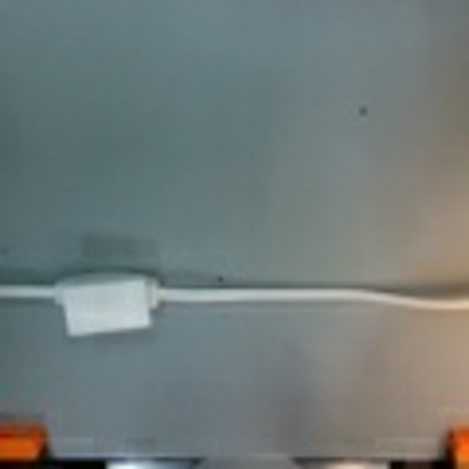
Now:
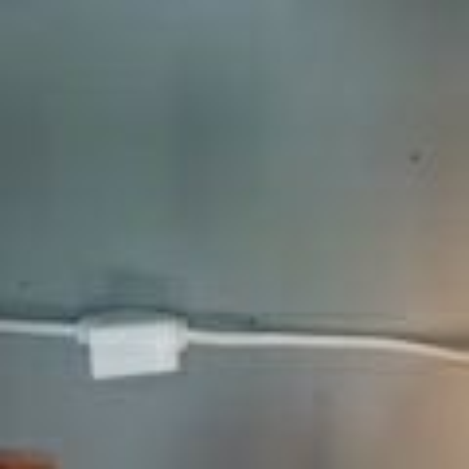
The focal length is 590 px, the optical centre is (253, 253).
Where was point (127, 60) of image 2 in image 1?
[80, 28]
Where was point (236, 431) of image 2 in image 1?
[214, 386]
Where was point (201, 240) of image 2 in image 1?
[165, 201]
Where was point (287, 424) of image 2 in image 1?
[262, 377]
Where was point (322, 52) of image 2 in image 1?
[265, 11]
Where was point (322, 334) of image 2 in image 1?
[288, 287]
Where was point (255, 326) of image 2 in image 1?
[224, 283]
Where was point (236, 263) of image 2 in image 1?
[201, 222]
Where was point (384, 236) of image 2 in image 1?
[340, 189]
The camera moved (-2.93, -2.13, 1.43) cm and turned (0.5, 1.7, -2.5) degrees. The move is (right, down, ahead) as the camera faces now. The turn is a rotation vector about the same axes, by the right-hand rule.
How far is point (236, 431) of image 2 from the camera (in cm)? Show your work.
Same point in image 1: (214, 386)
Lens distortion: small
Corrected for the turn = (214, 386) rotated by (-0.5, -1.7, 2.5) degrees = (190, 390)
Shift in x = 190 - 236 = -46 px
Pixels from centre = 190 - 253 = -63 px
Depth = (focal length × move right - pixels from centre × move ahead) / shift = (590 × (-2.93) - (-63) × 1.43) / (-46) = (-1728.7 - (-90.09)) / (-46) = -1638.61 / (-46) = 35.6 cm
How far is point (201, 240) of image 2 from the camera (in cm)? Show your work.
Same point in image 1: (165, 201)
Lens distortion: small
Corrected for the turn = (165, 201) rotated by (-0.5, -1.7, 2.5) degrees = (149, 202)
Shift in x = 149 - 201 = -52 px
Pixels from centre = 149 - 253 = -104 px
Depth = (focal length × move right - pixels from centre × move ahead) / shift = (590 × (-2.93) - (-104) × 1.43) / (-52) = (-1728.7 - (-148.72)) / (-52) = -1579.98 / (-52) = 30.4 cm
